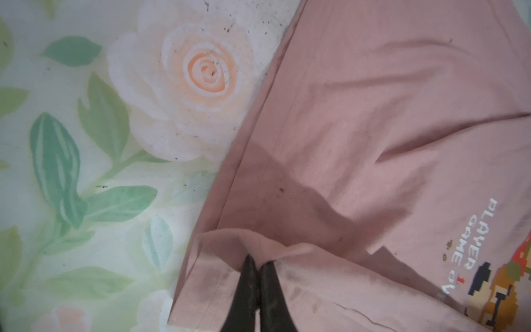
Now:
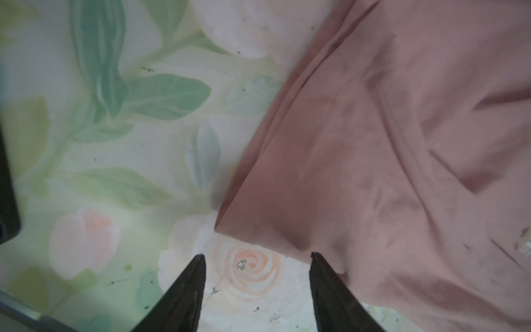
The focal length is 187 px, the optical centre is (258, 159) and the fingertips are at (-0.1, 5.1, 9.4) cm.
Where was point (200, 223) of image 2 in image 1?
[163, 297]
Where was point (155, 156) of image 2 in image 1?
[116, 251]
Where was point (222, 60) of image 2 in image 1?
[163, 167]
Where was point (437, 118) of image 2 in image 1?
[348, 177]
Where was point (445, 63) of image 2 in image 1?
[348, 135]
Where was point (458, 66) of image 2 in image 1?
[359, 135]
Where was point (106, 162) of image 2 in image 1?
[74, 265]
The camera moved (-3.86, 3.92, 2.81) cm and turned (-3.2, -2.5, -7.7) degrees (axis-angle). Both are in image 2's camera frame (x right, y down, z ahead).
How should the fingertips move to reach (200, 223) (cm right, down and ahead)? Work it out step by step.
Match in image 1: (163, 297)
Lens distortion: small, but non-square pixels can throw off triangulation
Depth by eye ≈ 11.5 cm
Right of the camera ≈ -3.6 cm
Down from the camera ≈ 3.7 cm
Offset = (right, down, depth) - fingertips = (-3.6, 3.7, 11.5) - (-0.1, 5.1, 9.4) = (-3.5, -1.4, 2.1) cm
Would the fingertips close on that exact spot? no
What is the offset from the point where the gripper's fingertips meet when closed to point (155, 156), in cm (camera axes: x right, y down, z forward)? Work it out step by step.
Match in image 1: (116, 251)
Lens distortion: small, but non-square pixels can throw off triangulation
Depth by eye ≈ 10.3 cm
Right of the camera = (x - centre x) · depth / focal length = (155 - 258) · 10.3 / 187 = -5.7 cm
Down from the camera = (y - centre y) · depth / focal length = (156 - 159) · 10.3 / 187 = -0.2 cm
Offset = (right, down, depth) - fingertips = (-5.7, -0.2, 10.3) - (-0.1, 5.1, 9.4) = (-5.6, -5.3, 0.9) cm
Would the fingertips close on that exact spot? no
